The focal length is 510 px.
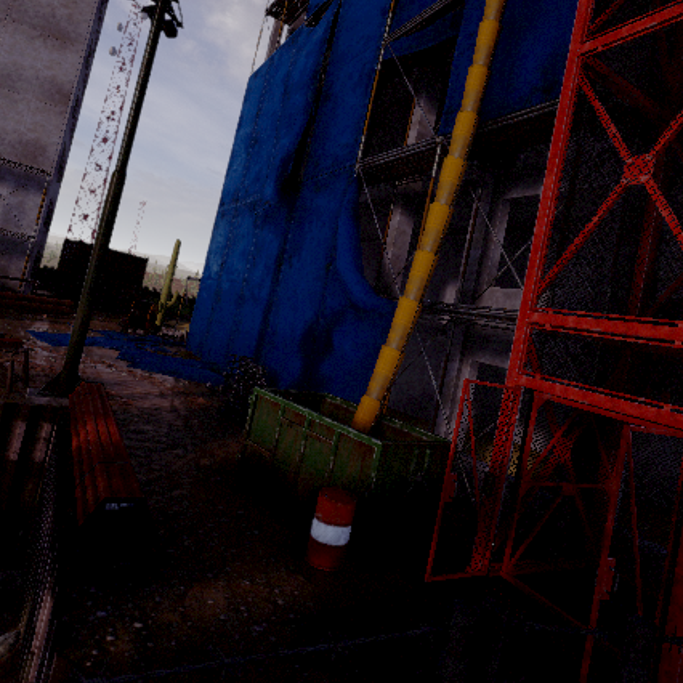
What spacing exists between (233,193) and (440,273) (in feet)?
41.8

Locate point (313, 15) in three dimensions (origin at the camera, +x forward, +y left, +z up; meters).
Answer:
(21.19, 1.21, 14.24)

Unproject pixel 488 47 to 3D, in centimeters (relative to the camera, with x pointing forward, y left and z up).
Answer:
(976, -299, 599)

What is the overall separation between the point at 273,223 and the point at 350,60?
6.83 meters

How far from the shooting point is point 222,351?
76.1 feet

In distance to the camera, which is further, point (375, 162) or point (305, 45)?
point (305, 45)

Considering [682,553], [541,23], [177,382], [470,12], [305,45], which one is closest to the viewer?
[682,553]

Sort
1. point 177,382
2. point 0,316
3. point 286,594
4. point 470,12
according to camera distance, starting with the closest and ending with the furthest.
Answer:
point 286,594
point 470,12
point 177,382
point 0,316

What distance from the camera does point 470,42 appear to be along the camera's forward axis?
36.2 feet

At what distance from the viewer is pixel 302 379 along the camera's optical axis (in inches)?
617

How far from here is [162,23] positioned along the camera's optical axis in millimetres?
12800

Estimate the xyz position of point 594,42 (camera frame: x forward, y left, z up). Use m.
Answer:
(6.75, -3.61, 4.27)

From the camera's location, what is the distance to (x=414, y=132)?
51.6 feet

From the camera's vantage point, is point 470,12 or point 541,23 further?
point 470,12

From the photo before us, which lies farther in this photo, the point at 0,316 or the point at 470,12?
the point at 0,316

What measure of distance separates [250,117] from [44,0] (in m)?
16.1

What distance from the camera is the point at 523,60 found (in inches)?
373

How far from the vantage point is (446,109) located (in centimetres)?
1146

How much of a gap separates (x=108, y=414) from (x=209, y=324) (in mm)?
16231

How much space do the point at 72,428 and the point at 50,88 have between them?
30168mm

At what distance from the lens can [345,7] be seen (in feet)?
58.8

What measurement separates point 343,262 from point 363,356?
261 cm

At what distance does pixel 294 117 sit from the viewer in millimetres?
19851
